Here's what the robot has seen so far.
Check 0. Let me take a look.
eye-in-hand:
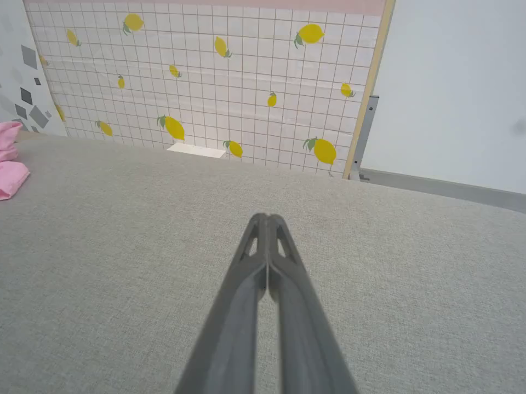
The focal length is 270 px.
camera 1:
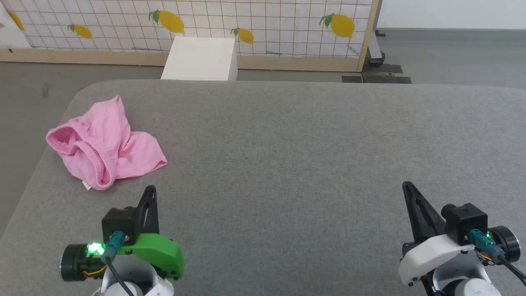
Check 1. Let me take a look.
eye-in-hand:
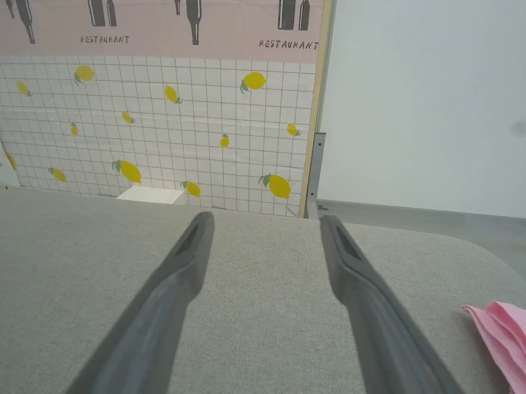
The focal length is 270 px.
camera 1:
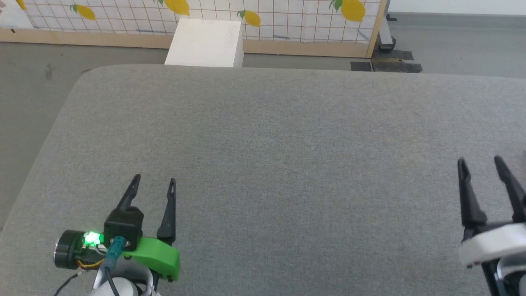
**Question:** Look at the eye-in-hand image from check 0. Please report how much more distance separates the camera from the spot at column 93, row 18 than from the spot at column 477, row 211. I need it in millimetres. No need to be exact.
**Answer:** around 486 millimeters

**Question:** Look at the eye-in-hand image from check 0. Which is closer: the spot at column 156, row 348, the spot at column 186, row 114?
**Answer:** the spot at column 156, row 348

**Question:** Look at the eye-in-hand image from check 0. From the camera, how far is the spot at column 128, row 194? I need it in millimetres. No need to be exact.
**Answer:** around 387 millimeters

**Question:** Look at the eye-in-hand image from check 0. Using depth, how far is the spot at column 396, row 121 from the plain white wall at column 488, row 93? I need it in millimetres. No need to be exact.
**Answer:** around 296 millimeters

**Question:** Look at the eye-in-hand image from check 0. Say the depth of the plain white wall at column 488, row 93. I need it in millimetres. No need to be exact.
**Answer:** around 913 millimeters

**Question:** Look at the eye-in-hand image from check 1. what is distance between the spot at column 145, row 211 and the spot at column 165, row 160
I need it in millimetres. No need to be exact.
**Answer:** around 576 millimeters

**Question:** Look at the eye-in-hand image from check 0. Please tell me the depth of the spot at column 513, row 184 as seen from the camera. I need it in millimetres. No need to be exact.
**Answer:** around 1052 millimeters

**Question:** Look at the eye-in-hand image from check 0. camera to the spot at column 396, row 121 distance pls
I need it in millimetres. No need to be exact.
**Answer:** around 1038 millimeters

